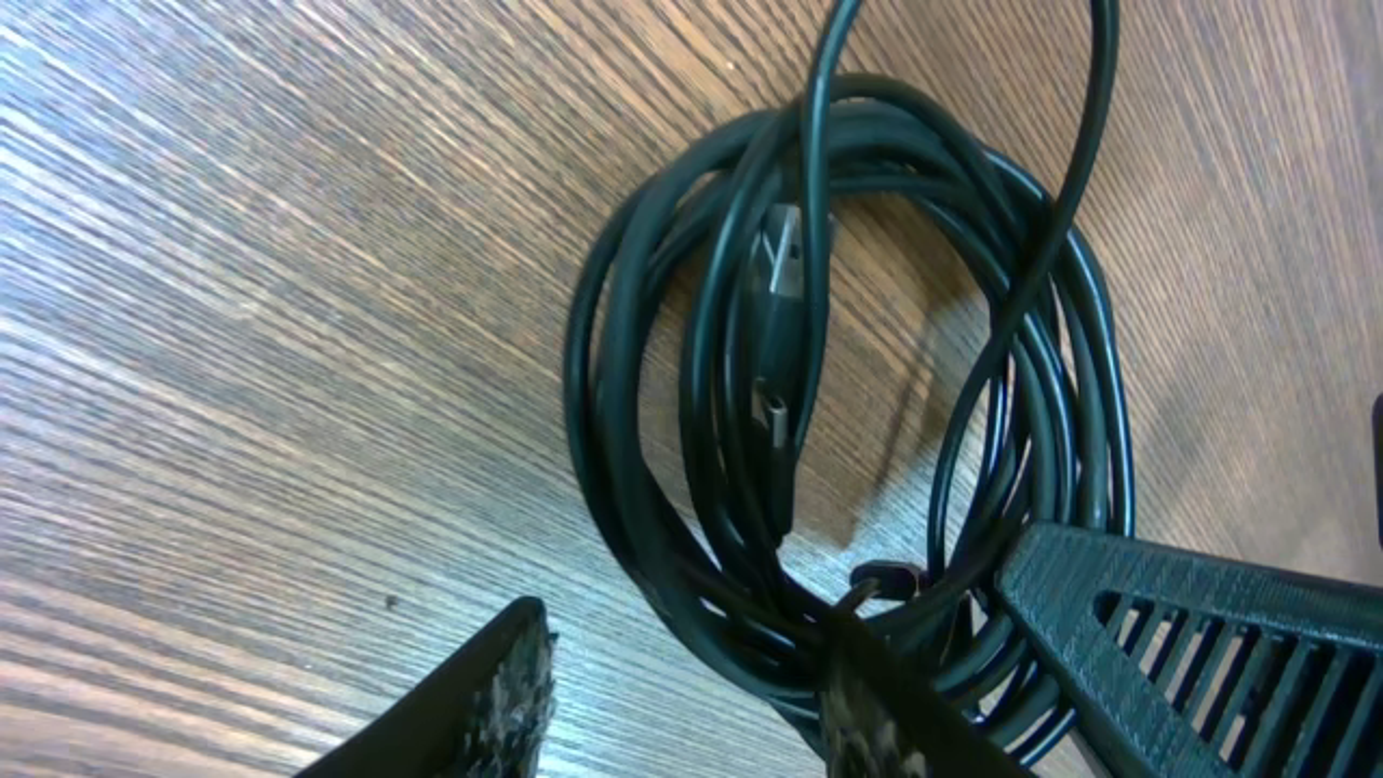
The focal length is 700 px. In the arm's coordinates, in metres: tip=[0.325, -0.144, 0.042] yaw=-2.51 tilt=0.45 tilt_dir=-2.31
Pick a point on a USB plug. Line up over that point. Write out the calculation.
USB plug: pixel (781, 264)
Where the gripper would land: (570, 463)
Offset right in the image ≈ 0.032 m
Offset up in the image ≈ 0.042 m
Image right, in the arm's axes = (cos(yaw), sin(yaw)) = (cos(-2.51), sin(-2.51)) = (-0.807, -0.590)
Image up, in the arm's axes = (-sin(yaw), cos(yaw)) = (0.590, -0.807)
Move = offset right × image right + offset up × image up = 0.032 × (-0.807, -0.590) + 0.042 × (0.590, -0.807) = (-0.001, -0.053) m
Target = tip + move = (0.325, -0.144) + (-0.001, -0.053) = (0.324, -0.197) m
Length of the move = √((-0.001)² + (-0.053)²) = 0.053 m
Lined up already (within 0.02 m)? 0.053 ≥ 0.02, so no
